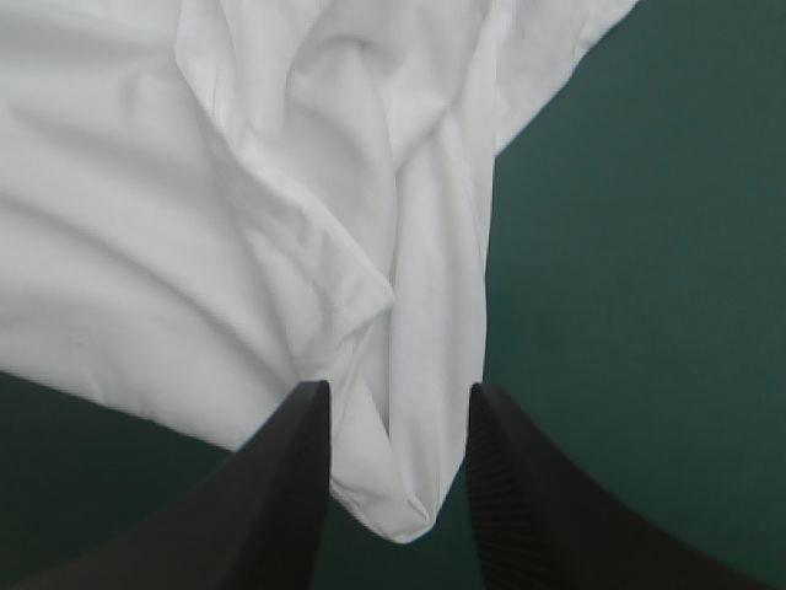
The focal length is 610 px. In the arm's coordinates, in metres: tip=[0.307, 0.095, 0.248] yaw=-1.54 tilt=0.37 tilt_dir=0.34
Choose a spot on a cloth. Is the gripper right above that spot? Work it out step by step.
Cloth: pixel (247, 183)
Where the gripper would land: (432, 332)
Error right in the image ≈ -0.090 m
Error up in the image ≈ 0.069 m
Image right, in the arm's axes = (cos(yaw), sin(yaw)) = (cos(-1.54), sin(-1.54)) = (0.031, -1.000)
Image up, in the arm's axes = (-sin(yaw), cos(yaw)) = (1.000, 0.031)
Move = error right · image right + error up · image up = -0.090 · (0.031, -1.000) + 0.069 · (1.000, 0.031) = (0.066, 0.092) m
New position = tip + move = (0.307, 0.095) + (0.066, 0.092) = (0.373, 0.187) m
Distance to move = √(0.066² + 0.092²) = 0.113 m
Lined up (within 0.02 m)? 0.113 ≥ 0.02, so no
